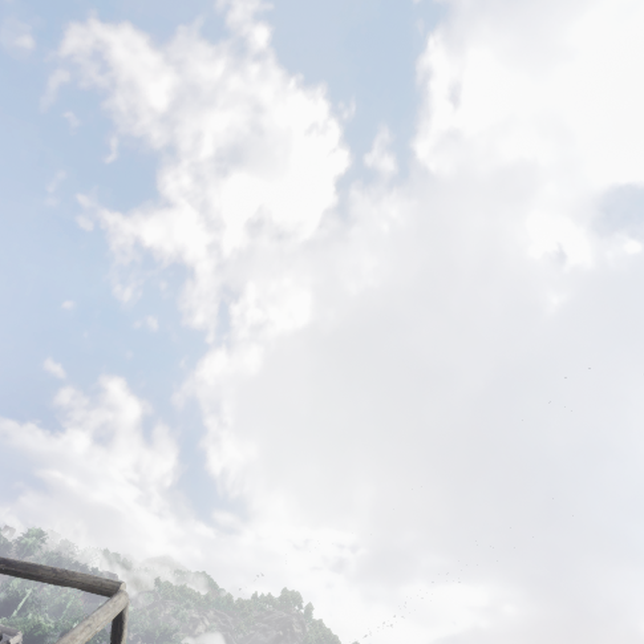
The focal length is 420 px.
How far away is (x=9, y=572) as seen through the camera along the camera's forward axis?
1163cm

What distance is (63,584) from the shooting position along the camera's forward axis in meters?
11.5

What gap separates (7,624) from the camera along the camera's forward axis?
31.7 meters

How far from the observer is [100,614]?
10.1 m

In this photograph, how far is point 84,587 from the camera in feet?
37.4

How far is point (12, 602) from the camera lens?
1550 inches
